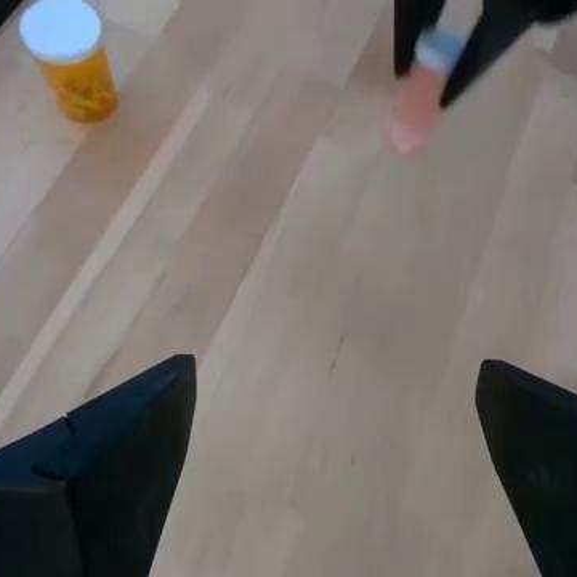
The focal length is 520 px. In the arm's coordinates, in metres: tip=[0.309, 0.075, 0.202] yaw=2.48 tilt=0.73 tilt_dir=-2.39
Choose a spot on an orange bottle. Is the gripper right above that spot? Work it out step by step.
Orange bottle: at (71, 64)
Where the gripper would land: (260, 453)
Offset right in the image: about -0.122 m
Offset up in the image: about 0.214 m
Image right, in the arm's axes = (cos(yaw), sin(yaw)) = (cos(2.48), sin(2.48)) = (-0.789, 0.614)
Image up, in the arm's axes = (-sin(yaw), cos(yaw)) = (-0.614, -0.789)
Move = offset right * image right + offset up * image up = -0.122 * (-0.789, 0.614) + 0.214 * (-0.614, -0.789) = (-0.035, -0.244) m
Target = tip + move = (0.309, 0.075) + (-0.035, -0.244) = (0.274, -0.169) m
Distance to move = sqrt((-0.035)^2 + (-0.244)^2) = 0.246 m
Lined up (within 0.02 m)? 0.246 >= 0.02, so no
